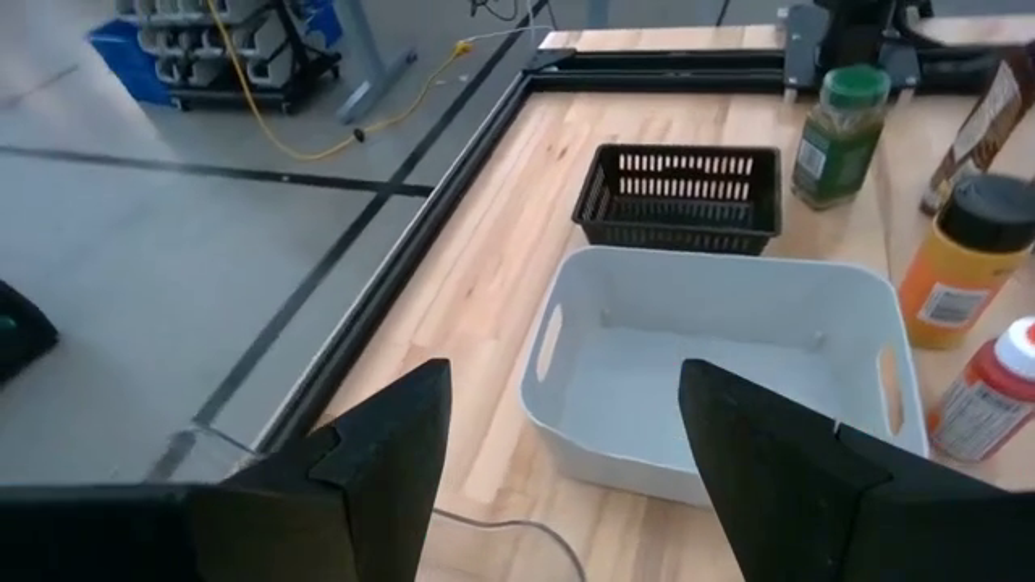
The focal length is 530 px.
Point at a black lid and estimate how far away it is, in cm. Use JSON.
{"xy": [987, 217], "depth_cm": 27.6}
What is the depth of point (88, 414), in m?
1.582
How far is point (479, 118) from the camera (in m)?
2.379
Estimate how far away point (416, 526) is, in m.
0.084
